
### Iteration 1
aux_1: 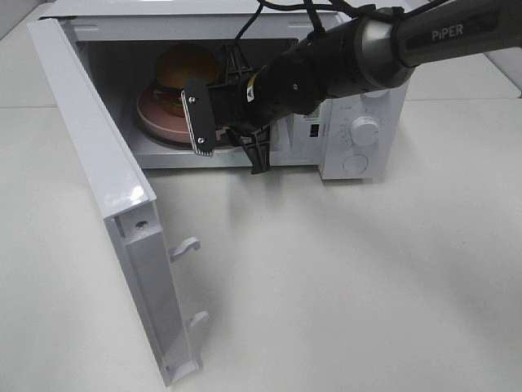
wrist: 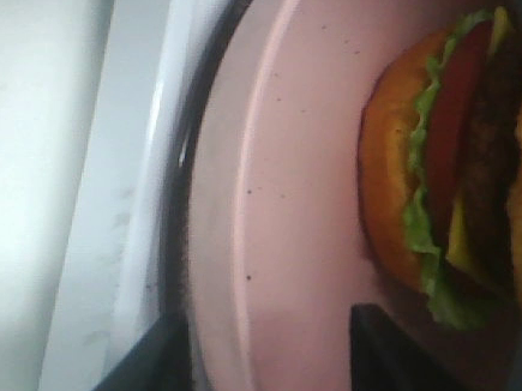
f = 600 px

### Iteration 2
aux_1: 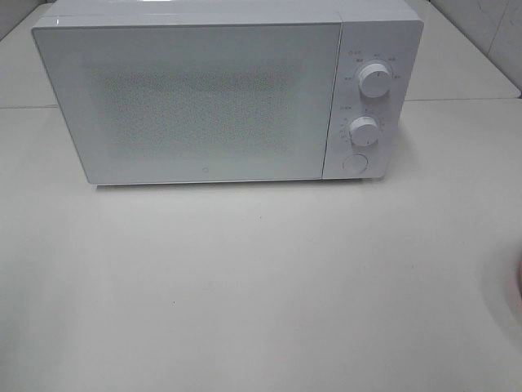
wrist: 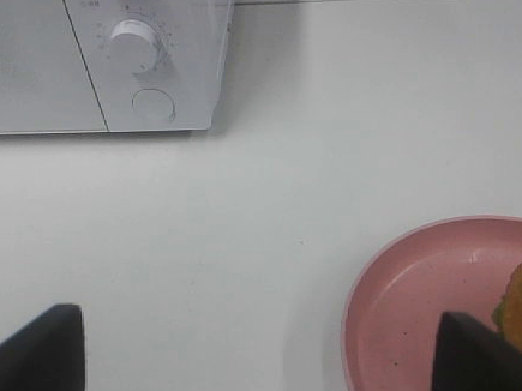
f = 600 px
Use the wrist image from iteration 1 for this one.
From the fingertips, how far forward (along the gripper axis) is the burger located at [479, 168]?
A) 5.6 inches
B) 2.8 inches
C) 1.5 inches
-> B
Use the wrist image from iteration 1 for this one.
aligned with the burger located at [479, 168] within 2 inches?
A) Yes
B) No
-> B
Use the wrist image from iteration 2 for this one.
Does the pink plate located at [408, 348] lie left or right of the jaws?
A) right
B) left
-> A
